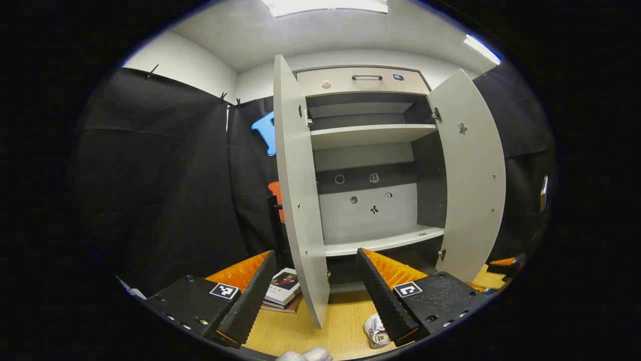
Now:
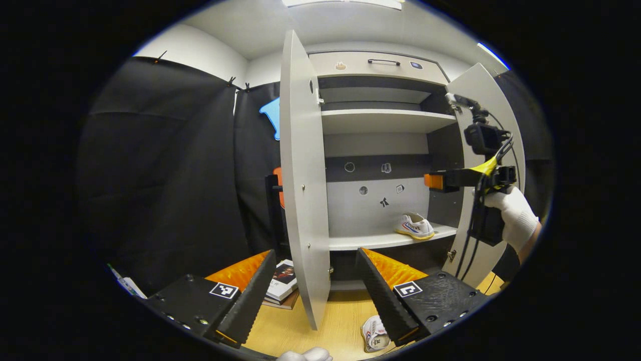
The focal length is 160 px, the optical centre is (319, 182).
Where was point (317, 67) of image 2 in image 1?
[304, 87]
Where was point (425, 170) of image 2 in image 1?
[411, 177]
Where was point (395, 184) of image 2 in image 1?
[384, 192]
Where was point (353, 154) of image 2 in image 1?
[342, 167]
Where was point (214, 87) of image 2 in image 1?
[206, 104]
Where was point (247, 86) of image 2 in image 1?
[238, 102]
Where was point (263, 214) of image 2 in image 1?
[261, 227]
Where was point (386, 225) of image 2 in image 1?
[377, 231]
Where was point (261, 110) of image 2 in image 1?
[253, 126]
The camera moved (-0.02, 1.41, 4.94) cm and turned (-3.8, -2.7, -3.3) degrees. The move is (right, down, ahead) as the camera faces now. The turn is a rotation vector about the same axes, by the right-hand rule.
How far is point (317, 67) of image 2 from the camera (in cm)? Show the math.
In image 1: (304, 87)
Lens distortion: too large to triangulate
Depth by eye ~ 37.4 cm
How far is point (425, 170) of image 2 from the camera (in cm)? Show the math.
In image 1: (411, 177)
Lens distortion: too large to triangulate
Depth by eye ~ 60.4 cm
